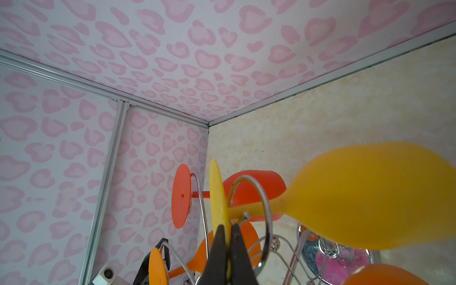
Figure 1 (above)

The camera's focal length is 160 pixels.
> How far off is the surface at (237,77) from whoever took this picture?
Around 49 cm.
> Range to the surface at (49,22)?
It's roughly 37 cm from the lens.
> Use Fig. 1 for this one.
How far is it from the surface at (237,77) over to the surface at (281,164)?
Around 28 cm.
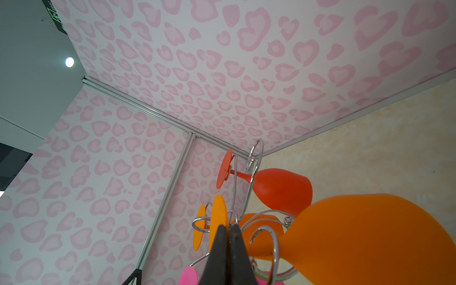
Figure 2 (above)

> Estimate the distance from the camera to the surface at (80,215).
That's 65 cm.
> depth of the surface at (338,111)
50 cm.
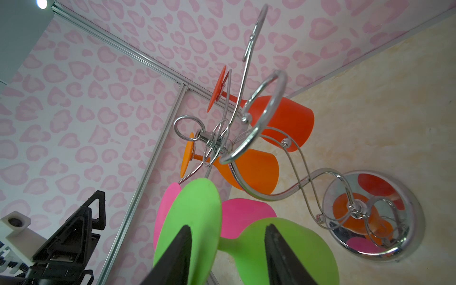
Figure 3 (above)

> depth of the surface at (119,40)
I'd estimate 71 cm.
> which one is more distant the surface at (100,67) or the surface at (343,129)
The more distant is the surface at (100,67).
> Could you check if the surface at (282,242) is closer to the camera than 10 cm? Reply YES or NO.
YES
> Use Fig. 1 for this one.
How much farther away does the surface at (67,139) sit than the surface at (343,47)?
Roughly 20 cm.
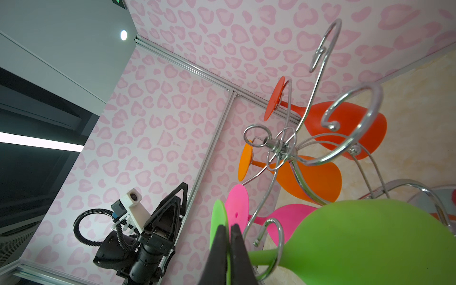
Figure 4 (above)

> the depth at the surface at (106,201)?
73 cm, roughly.
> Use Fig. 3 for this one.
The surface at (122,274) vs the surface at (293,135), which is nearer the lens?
The surface at (293,135) is closer.
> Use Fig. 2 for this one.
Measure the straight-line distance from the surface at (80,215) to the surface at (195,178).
roughly 49 cm
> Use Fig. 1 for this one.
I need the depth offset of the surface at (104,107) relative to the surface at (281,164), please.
16 cm behind.
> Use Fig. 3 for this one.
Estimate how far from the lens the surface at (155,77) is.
78 cm from the camera.
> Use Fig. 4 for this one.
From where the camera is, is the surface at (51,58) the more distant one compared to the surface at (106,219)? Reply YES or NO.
YES
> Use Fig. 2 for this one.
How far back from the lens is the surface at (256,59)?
Roughly 45 cm from the viewpoint.
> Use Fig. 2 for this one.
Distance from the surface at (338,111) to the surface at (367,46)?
About 20 cm apart.
